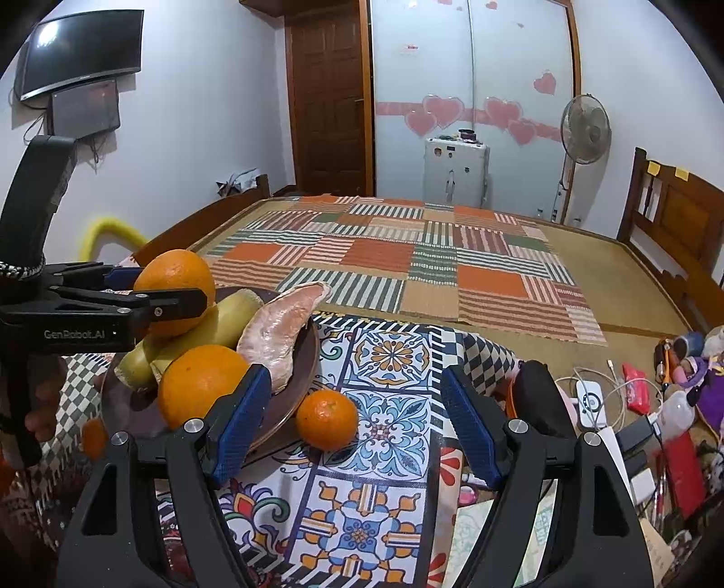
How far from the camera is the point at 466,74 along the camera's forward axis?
1.28 meters

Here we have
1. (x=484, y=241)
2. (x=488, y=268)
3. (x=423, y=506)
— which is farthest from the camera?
(x=484, y=241)

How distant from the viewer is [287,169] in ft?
8.60

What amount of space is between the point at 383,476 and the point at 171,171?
5.925 ft

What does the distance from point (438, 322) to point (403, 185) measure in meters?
1.64

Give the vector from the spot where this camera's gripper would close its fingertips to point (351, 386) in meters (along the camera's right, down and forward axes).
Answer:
(-0.002, 0.025, 0.068)

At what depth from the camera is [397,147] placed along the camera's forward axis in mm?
1751

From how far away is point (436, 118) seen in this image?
155.1cm

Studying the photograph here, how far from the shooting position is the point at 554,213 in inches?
60.56

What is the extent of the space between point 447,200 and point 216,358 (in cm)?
165.5

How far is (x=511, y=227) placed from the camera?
3.095 feet

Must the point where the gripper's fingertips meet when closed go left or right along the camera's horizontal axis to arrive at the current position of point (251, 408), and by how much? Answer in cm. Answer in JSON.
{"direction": "left", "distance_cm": 3.8}

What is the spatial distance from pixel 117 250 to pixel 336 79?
7.444 ft

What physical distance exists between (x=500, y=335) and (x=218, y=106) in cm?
217.1

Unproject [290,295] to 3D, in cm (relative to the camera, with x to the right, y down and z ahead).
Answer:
(-5.0, -0.5, 21.9)

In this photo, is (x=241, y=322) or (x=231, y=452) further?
(x=241, y=322)

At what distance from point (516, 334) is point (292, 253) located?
2.041ft

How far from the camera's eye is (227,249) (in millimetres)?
849

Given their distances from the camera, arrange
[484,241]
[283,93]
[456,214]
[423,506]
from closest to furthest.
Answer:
[423,506] → [484,241] → [456,214] → [283,93]

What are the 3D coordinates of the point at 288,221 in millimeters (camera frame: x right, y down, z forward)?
(-245, -300, 1009)

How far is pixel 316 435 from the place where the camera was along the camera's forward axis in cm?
14.2

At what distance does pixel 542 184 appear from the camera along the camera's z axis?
5.027 ft

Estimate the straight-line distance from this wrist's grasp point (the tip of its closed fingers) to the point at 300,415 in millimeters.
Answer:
46

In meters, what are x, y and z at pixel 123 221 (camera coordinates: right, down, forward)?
(-1.167, -0.404, 1.021)

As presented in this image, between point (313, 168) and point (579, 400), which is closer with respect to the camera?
point (579, 400)

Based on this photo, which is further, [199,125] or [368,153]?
[368,153]

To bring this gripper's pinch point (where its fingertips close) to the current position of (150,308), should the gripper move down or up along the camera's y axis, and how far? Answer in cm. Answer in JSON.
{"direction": "up", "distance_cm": 3.3}
